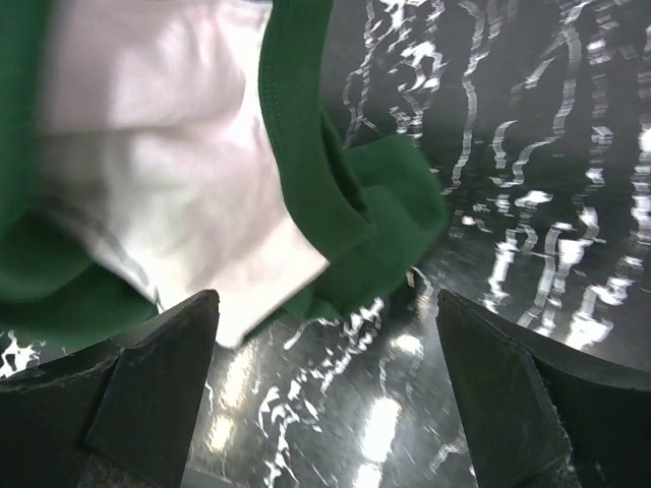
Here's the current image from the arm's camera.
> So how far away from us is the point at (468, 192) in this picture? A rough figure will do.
roughly 32 cm
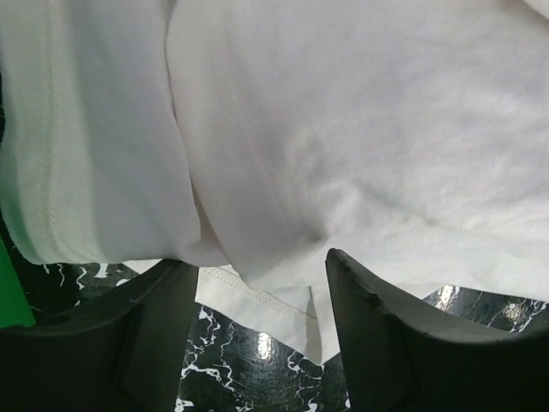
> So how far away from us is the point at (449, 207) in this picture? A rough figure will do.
roughly 15 cm
